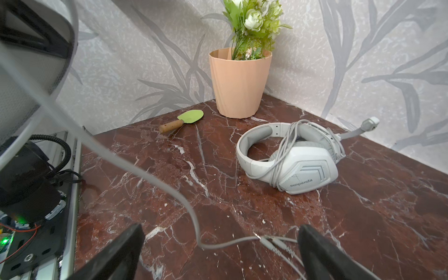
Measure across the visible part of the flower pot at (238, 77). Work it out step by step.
Physical span ≈ 17.6 cm
Edges: (235, 118), (240, 60)
Apparent span = √((240 - 235)² + (118 - 60)²) = 58 px
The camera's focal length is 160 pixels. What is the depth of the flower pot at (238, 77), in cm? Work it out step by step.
Distance from the camera = focal length × physical span / apparent span = 160 × 17.6 / 58 = 48.6 cm
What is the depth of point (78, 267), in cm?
24.0
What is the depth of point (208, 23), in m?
0.61
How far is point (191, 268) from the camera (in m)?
0.24
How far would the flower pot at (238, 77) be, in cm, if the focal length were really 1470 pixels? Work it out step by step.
Distance from the camera = focal length × physical span / apparent span = 1470 × 17.6 / 58 = 446.1 cm
